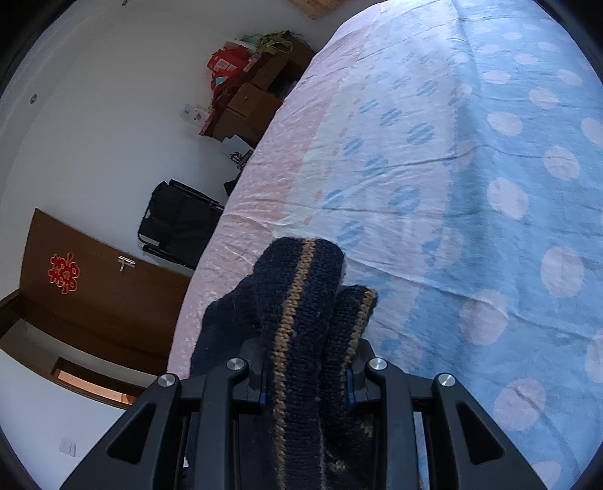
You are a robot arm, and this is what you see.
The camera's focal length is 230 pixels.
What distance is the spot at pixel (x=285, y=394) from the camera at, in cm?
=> Somewhere near 7 cm.
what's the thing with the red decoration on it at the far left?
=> a brown door
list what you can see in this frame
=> A dark knit garment held in black gripper jaws, a polka-dot bed sheet, a brown door with a red decoration, a black bag-like item, and a pile of boxes and red bags.
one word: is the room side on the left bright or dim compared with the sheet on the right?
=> dim
